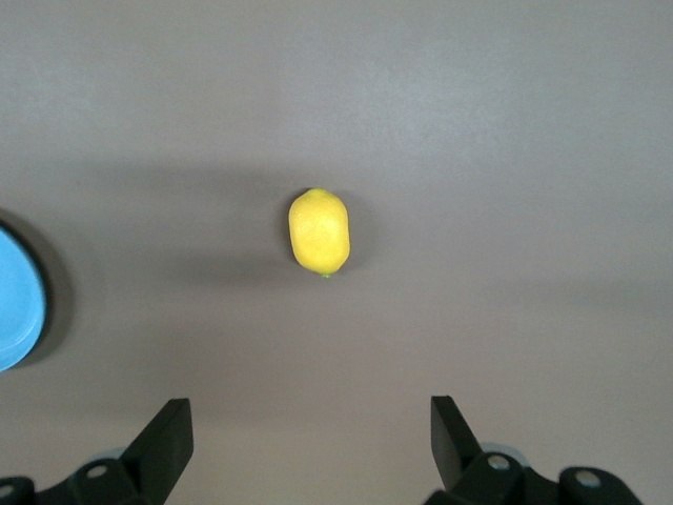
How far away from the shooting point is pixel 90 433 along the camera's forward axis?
1.632ft

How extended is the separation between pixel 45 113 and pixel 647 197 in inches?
24.61

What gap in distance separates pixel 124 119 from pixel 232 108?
0.361 feet

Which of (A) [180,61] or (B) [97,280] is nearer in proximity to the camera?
(A) [180,61]

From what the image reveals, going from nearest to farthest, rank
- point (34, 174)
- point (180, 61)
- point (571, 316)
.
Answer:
point (180, 61), point (34, 174), point (571, 316)

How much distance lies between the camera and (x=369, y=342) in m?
0.47

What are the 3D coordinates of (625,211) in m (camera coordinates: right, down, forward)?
(0.305, -0.045, 0.430)

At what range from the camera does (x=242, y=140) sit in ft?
1.35

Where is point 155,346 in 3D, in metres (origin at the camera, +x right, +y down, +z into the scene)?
(-0.213, 0.107, 0.468)

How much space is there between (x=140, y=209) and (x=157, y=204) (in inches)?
0.76

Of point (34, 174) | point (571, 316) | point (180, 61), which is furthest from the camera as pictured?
point (571, 316)

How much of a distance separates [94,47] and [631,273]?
60.5 cm

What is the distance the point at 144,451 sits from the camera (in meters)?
0.11

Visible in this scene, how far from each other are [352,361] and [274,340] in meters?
0.09

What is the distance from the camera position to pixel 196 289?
1.480 ft

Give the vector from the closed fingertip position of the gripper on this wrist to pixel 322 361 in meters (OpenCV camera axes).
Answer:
(-0.009, 0.065, 0.310)

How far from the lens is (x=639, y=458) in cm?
51.0

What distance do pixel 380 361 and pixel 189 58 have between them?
37.8cm

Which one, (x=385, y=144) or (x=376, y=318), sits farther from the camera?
(x=376, y=318)

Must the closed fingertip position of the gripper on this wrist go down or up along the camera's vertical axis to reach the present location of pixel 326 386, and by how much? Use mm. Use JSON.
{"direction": "down", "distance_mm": 97}

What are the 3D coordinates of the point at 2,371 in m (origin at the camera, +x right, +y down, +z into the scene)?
(-0.396, 0.139, 0.475)

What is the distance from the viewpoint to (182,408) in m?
0.14

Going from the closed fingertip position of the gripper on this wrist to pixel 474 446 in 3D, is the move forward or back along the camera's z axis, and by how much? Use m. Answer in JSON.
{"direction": "back", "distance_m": 0.048}

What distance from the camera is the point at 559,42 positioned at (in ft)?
1.27

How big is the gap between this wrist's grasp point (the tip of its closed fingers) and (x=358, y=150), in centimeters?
30.1

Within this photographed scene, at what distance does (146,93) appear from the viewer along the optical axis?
39.9 centimetres
